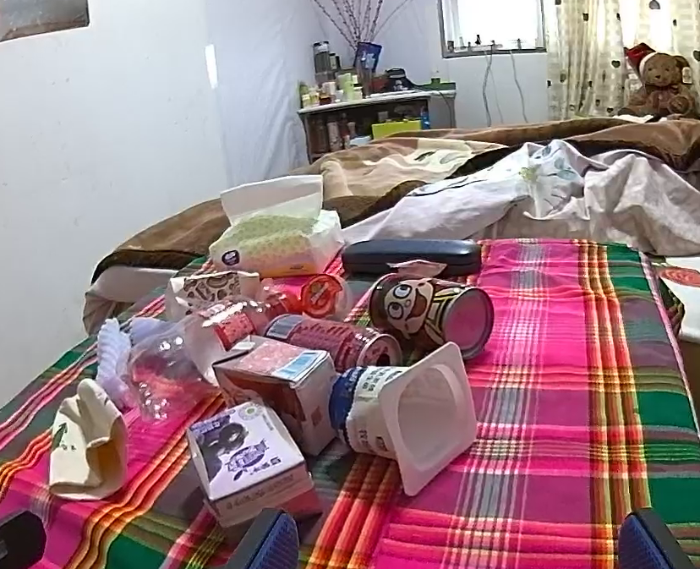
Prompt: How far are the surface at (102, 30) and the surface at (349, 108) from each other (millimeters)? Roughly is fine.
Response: 1452

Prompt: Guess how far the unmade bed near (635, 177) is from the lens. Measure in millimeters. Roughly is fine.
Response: 804

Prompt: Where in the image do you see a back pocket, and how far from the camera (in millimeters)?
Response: no back pocket visible

